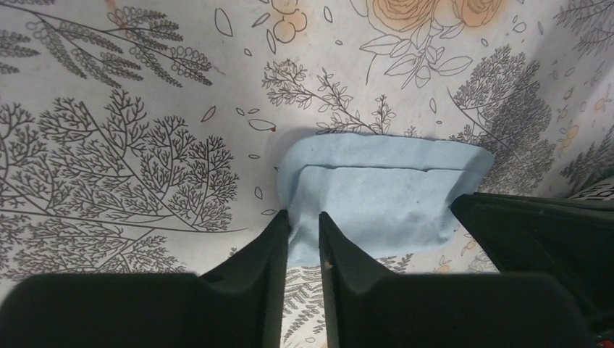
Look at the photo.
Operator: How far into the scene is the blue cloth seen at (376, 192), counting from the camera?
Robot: Around 16.4 cm
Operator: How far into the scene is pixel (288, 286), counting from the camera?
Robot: Around 17.6 cm
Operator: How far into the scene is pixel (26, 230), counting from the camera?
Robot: Around 11.0 cm
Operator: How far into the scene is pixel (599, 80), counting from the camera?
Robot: Around 19.7 cm
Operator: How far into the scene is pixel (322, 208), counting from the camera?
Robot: Around 15.4 cm
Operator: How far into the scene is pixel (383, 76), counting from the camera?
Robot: Around 13.6 cm
